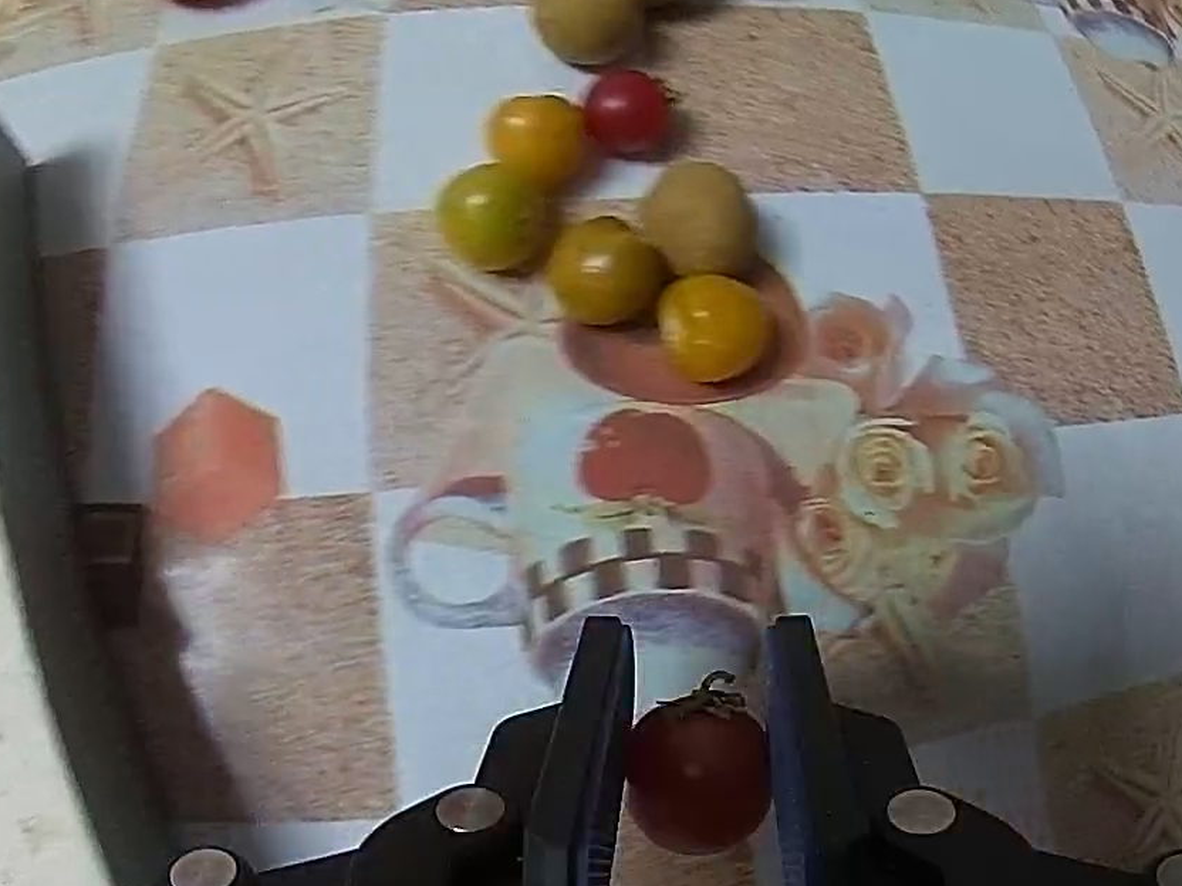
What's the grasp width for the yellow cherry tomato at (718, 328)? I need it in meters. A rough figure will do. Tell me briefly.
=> Roughly 0.02 metres.
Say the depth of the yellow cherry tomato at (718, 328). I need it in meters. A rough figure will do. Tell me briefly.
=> The yellow cherry tomato at (718, 328) sits about 0.17 metres away.
